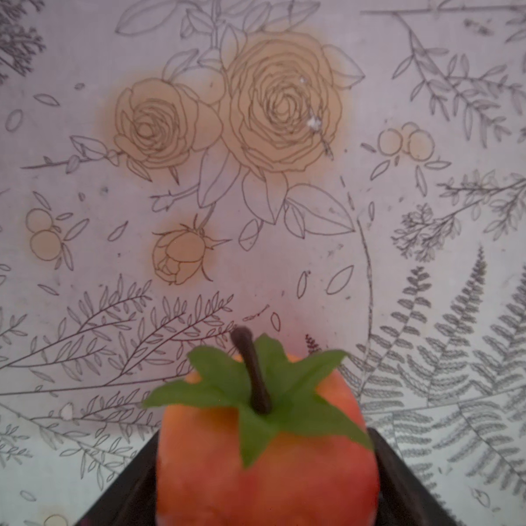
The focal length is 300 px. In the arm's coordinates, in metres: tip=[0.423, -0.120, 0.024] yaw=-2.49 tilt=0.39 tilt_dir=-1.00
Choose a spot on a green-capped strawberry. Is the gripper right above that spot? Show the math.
Green-capped strawberry: pixel (270, 474)
Spot straight below the gripper: (266, 417)
Error right in the picture ~ 0.000 m
Error up in the picture ~ 0.014 m (measured in the arm's xy plane; from this camera angle, the point appears below the landing spot)
Picture right, in the arm's axes = (cos(yaw), sin(yaw)) = (cos(-2.49), sin(-2.49)) = (-0.795, -0.606)
Picture up, in the arm's axes = (-sin(yaw), cos(yaw)) = (0.606, -0.795)
Move = error right * picture right + error up * picture up = 0.000 * (-0.795, -0.606) + 0.014 * (0.606, -0.795) = (0.008, -0.011) m
Goal = tip + move = (0.423, -0.120) + (0.008, -0.011) = (0.431, -0.131) m
Distance to move = sqrt(0.008**2 + (-0.011)**2) = 0.014 m
Lined up (within 0.02 m)? 0.014 < 0.02, so yes
